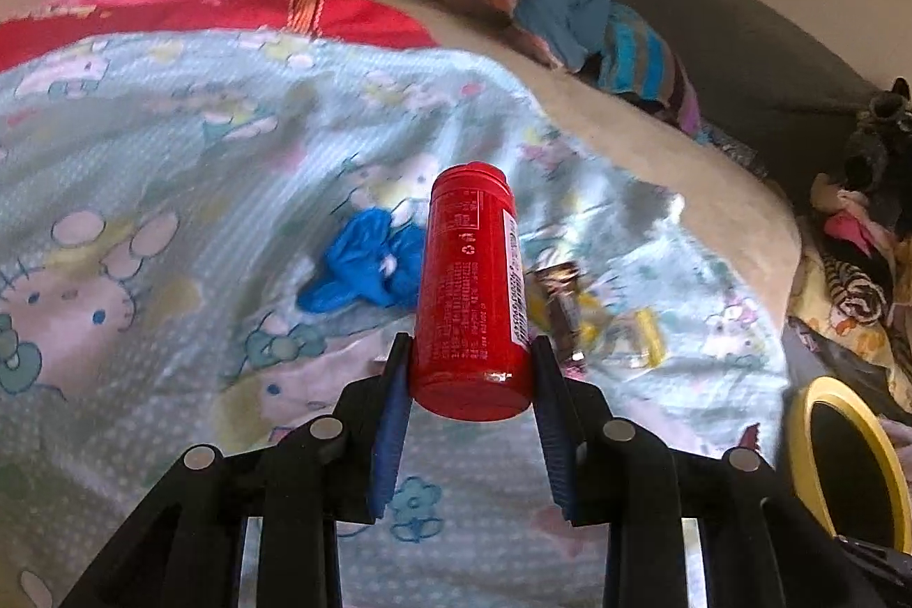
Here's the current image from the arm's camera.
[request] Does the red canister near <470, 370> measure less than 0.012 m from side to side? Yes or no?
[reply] no
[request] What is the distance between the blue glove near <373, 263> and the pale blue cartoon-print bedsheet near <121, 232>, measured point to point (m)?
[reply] They're about 0.148 m apart.
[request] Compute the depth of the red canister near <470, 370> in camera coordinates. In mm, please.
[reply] Roughly 102 mm.
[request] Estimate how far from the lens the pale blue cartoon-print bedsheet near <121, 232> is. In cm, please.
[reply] Depth: 17.4 cm.
